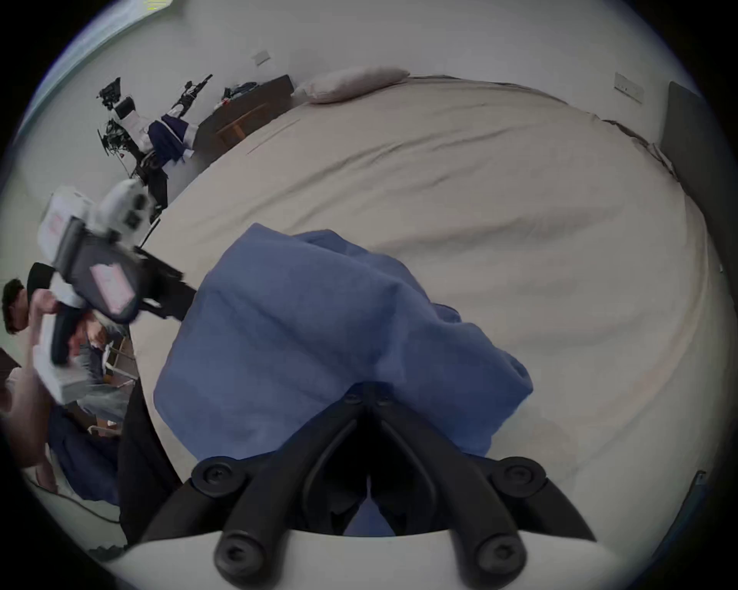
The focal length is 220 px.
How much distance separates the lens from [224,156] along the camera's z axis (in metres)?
0.696

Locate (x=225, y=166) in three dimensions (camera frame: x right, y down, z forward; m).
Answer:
(-0.488, -0.438, 0.556)

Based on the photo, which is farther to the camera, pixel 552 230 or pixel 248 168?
pixel 248 168

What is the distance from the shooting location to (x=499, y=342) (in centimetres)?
12.1

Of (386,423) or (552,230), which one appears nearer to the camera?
(386,423)

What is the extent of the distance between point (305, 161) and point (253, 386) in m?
0.373

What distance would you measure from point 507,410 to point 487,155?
1.000 ft

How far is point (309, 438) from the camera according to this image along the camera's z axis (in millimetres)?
63

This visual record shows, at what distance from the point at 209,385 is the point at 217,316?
2.15 inches

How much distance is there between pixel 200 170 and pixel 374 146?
175.2 cm

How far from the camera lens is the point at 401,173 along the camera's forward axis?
9.52 inches

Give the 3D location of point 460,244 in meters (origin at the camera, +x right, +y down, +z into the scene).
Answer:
(0.076, -0.042, 0.167)

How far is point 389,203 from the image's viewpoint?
8.44 inches

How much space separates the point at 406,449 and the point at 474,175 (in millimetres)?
268

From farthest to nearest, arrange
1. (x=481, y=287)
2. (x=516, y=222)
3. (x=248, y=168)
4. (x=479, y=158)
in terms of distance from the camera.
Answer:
(x=248, y=168) → (x=479, y=158) → (x=516, y=222) → (x=481, y=287)

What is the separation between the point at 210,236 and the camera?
29.3cm

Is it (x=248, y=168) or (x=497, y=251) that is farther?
(x=248, y=168)

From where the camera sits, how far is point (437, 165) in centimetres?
23.5

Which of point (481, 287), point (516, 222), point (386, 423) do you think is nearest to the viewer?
point (386, 423)

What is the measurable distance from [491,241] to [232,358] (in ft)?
0.722

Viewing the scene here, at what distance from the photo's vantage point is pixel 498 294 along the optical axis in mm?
138

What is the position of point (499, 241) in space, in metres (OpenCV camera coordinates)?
(0.110, -0.045, 0.159)

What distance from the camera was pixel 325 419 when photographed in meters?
0.075
